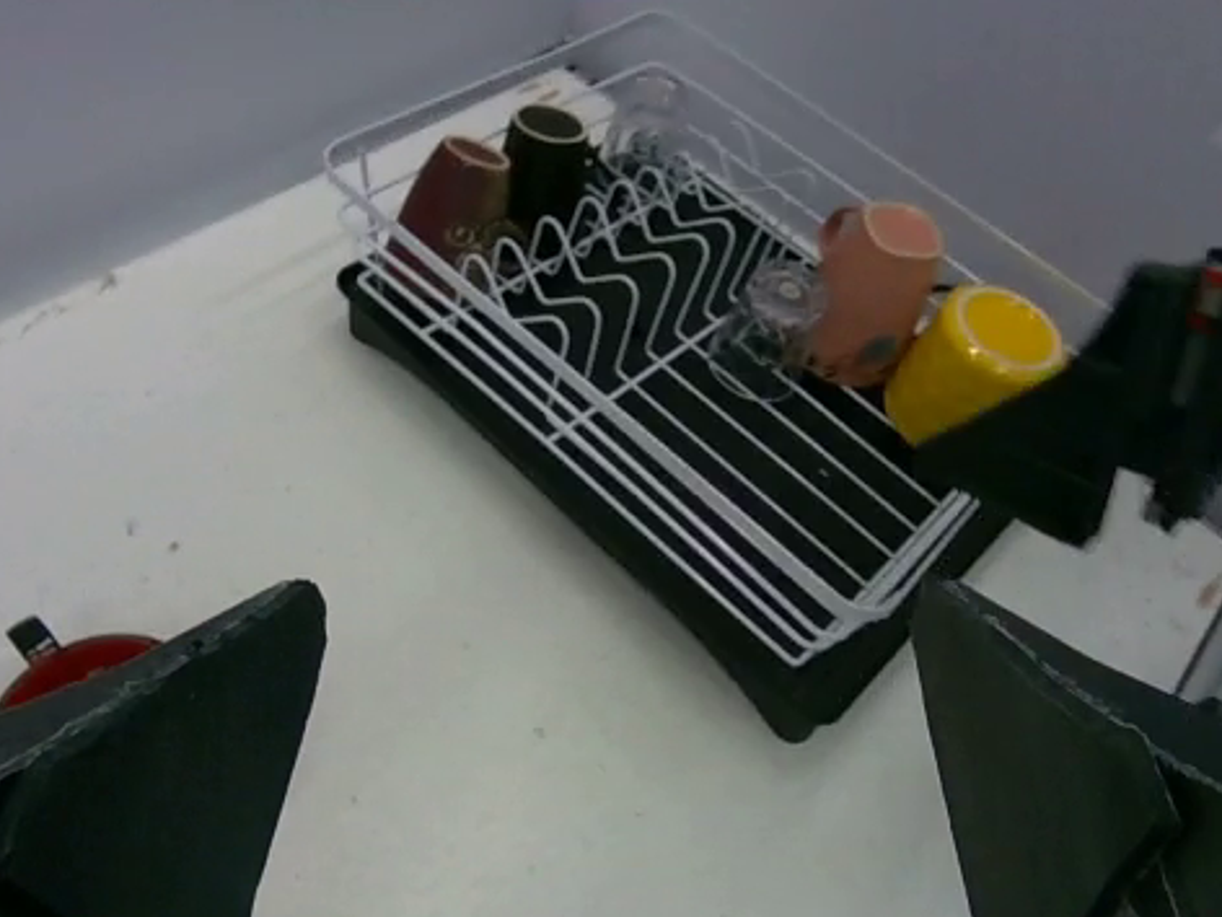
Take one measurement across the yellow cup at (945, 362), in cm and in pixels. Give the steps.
Physical size ≈ 10.7 cm
Edge pixels: (886, 394), (1042, 312)
Size in pixels = √((1042 - 886)² + (394 - 312)²) = 176 px
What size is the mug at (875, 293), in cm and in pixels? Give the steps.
Physical size ≈ 11.7 cm
Edge pixels: (869, 385), (883, 202)
Size in pixels = √((883 - 869)² + (385 - 202)²) = 184 px
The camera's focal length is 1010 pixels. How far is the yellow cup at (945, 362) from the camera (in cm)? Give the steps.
Distance = focal length × physical size / size in pixels = 1010 × 10.7 / 176 = 61.4 cm
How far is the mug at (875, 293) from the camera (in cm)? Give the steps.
Distance = focal length × physical size / size in pixels = 1010 × 11.7 / 184 = 64.2 cm
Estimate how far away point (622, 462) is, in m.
0.602
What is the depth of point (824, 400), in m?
0.667
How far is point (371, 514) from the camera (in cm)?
60.5
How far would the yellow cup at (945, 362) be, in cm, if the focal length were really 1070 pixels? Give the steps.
Distance = focal length × physical size / size in pixels = 1070 × 10.7 / 176 = 65.1 cm
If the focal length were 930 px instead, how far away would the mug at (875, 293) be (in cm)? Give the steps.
Distance = focal length × physical size / size in pixels = 930 × 11.7 / 184 = 59.1 cm
